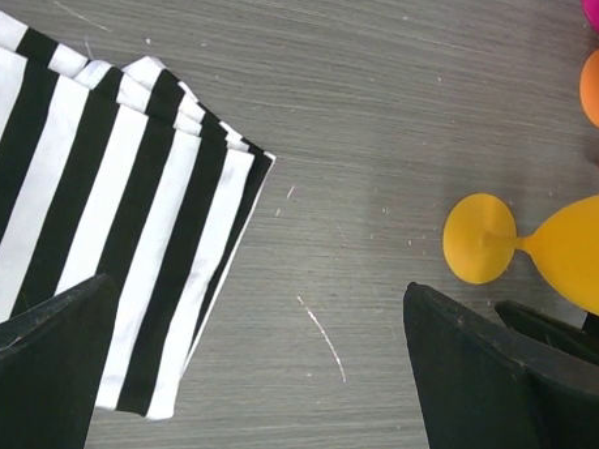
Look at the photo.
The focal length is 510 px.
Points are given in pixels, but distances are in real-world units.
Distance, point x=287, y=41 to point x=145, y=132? Around 12.2 cm.
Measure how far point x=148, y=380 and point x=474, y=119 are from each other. Around 31.8 cm.
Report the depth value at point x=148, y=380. Around 30.8 cm.
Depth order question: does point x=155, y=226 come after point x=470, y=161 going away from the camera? No.
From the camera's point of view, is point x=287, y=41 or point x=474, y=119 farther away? Point x=474, y=119.
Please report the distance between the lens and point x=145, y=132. Around 31.3 cm.
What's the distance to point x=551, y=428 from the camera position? Around 7.6 cm.
